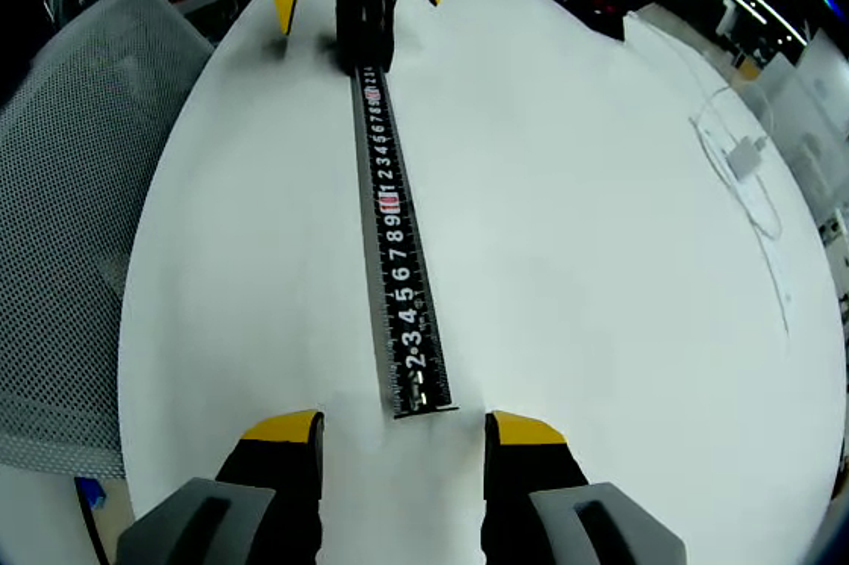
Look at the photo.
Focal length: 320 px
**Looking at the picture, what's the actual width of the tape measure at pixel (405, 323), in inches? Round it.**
1in

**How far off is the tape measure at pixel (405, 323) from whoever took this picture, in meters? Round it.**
0.14m

